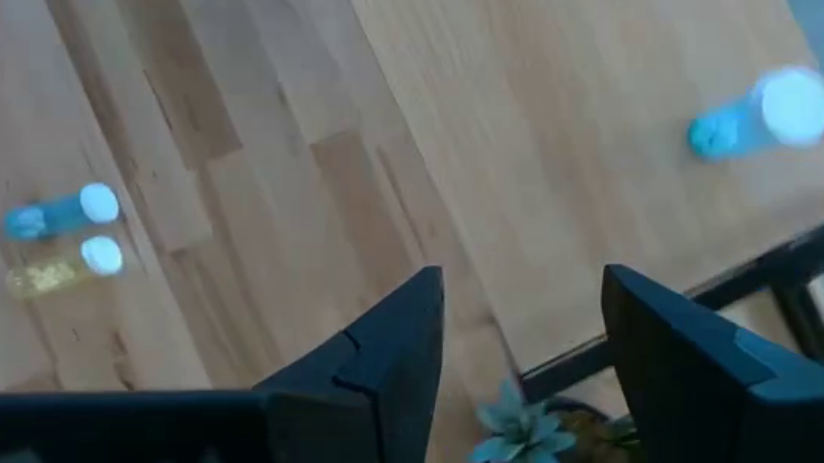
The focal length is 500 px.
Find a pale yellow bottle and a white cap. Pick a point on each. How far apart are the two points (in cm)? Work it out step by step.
Pale yellow bottle: pixel (57, 273), depth ≈ 35.3 cm
White cap: pixel (101, 250), depth ≈ 34.1 cm
Gap in the image plane ≈ 4.4 cm
Depth gap = 35.3 − 34.1 = 1.2 cm
Total distance = √(gap in the image plane² + depth gap²) = √(4.4² + 1.2²) = 4.6 cm
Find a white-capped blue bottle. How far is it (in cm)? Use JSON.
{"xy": [47, 219], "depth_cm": 34.2}
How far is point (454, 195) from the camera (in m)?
0.229
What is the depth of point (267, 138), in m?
0.370
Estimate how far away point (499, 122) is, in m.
0.233
